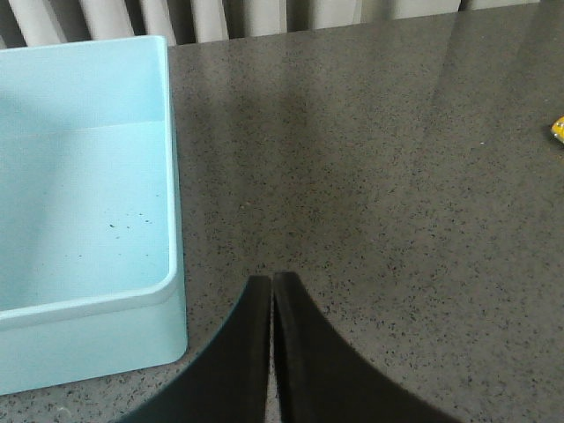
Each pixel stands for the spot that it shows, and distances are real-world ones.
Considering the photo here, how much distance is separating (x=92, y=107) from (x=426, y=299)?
39.5cm

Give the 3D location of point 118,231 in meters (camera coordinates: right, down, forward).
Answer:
(-0.147, 0.035, 0.390)

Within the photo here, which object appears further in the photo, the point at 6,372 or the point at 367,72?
the point at 367,72

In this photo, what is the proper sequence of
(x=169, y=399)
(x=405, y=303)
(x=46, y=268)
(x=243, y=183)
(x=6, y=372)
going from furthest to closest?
(x=243, y=183), (x=46, y=268), (x=405, y=303), (x=6, y=372), (x=169, y=399)

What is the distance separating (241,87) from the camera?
1.863 ft

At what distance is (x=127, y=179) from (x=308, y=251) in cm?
20.2

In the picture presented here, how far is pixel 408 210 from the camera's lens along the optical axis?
407mm

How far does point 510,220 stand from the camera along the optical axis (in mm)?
397

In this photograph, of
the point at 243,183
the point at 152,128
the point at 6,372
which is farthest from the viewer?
the point at 152,128

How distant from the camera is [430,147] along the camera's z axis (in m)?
0.475

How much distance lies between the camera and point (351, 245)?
37.9 cm

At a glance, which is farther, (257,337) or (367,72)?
(367,72)

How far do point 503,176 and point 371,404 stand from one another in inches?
17.11

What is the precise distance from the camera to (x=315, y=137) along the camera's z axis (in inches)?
19.28

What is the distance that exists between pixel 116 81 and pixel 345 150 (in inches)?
10.15

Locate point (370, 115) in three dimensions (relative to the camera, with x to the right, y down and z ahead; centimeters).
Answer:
(10.6, -9.2, 51.9)

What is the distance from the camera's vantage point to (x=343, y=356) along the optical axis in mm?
75

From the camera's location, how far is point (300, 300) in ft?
0.314

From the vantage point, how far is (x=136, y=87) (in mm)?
476

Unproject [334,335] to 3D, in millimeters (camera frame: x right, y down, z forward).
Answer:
(10, 27, 82)

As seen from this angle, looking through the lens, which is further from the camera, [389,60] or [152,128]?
[389,60]

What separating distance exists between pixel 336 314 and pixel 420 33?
514 mm

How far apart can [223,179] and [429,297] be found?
22.4cm
